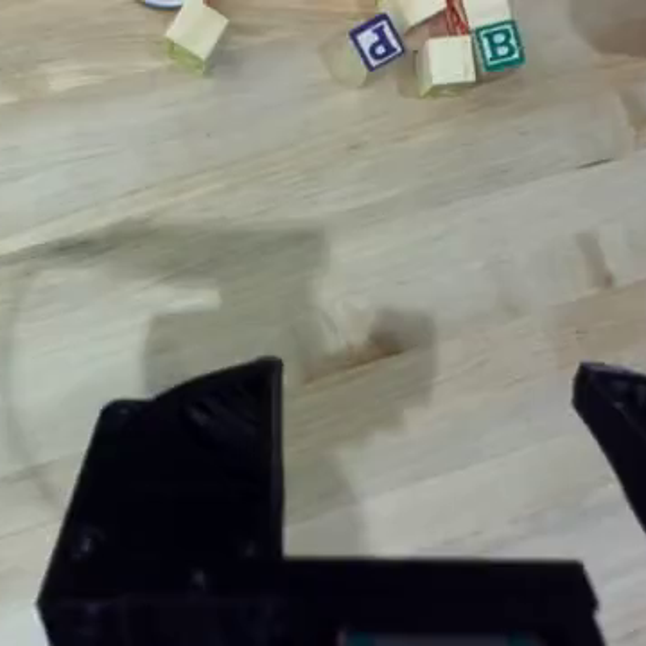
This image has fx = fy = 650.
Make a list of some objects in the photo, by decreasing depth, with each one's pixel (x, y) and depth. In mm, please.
wooden alphabet block: [499, 47], 432 mm
wooden alphabet block: [445, 65], 429 mm
wooden alphabet block: [377, 42], 422 mm
wooden alphabet block: [196, 31], 408 mm

